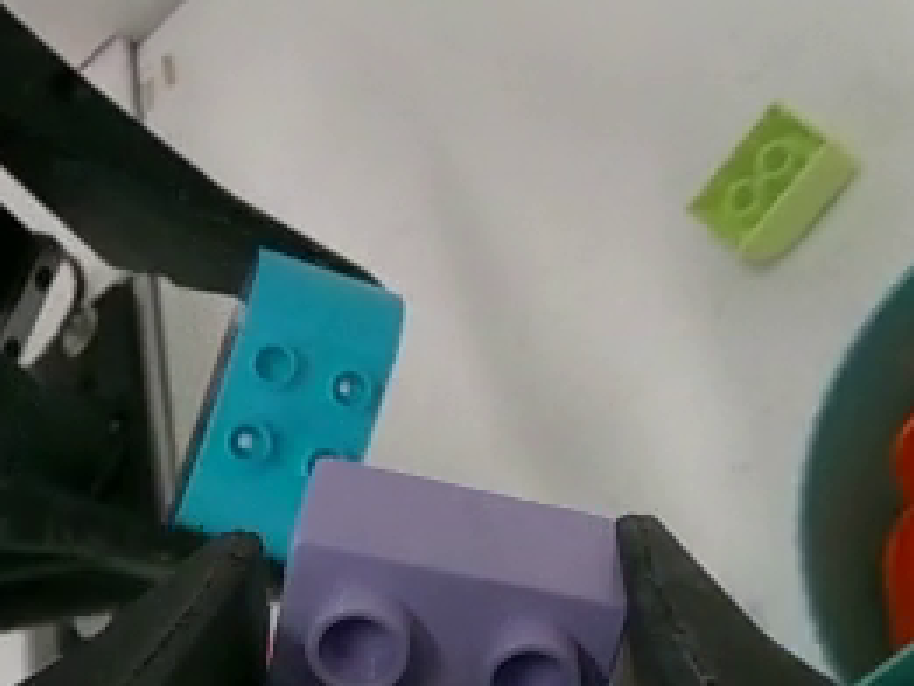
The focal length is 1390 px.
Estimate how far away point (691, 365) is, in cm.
47.5
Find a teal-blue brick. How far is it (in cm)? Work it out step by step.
Pixel: (309, 355)
Endpoints: (215, 386), (368, 435)
Size in the image = √((368 - 215)² + (435 - 386)²) = 161 px
Physical size ≈ 3.1 cm
Distance from the camera = focal length · physical size / size in the image = 1390 · 3.1 / 161 = 26.8 cm
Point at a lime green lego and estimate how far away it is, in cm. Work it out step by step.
Pixel: (789, 169)
Endpoints: (729, 242), (818, 134)
Size in the image = √((818 - 729)² + (242 - 134)²) = 140 px
Physical size ≈ 4.6 cm
Distance from the camera = focal length · physical size / size in the image = 1390 · 4.6 / 140 = 45.7 cm
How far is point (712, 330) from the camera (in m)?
0.474
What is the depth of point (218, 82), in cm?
75.8
